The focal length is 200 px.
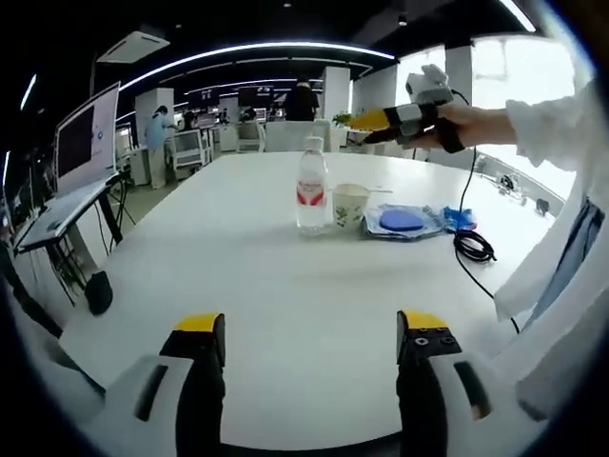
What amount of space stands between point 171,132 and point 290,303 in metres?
3.659

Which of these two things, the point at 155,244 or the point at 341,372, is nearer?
the point at 341,372

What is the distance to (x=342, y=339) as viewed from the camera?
0.658 feet

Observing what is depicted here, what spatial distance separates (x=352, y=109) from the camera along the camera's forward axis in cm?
541.1

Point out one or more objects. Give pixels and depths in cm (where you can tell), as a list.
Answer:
- light side desk (67, 209)
- large monitor (91, 132)
- white column (334, 90): 488.2 cm

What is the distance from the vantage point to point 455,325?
19.6 cm

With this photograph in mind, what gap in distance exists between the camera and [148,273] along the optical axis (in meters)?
0.259

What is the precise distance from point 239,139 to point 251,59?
3.398 m

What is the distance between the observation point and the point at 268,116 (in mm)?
3180

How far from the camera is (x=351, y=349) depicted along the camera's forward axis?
0.617 ft

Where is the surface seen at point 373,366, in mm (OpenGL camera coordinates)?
(67, -149, -168)

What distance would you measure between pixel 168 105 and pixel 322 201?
579.2 cm

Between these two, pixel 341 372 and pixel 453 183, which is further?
pixel 453 183

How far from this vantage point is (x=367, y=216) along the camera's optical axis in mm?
418

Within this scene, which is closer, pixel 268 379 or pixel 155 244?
pixel 268 379

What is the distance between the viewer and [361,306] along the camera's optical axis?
0.791 feet

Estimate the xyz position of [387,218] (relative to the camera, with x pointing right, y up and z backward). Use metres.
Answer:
(0.169, 0.017, -0.416)

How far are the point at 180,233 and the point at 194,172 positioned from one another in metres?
3.048
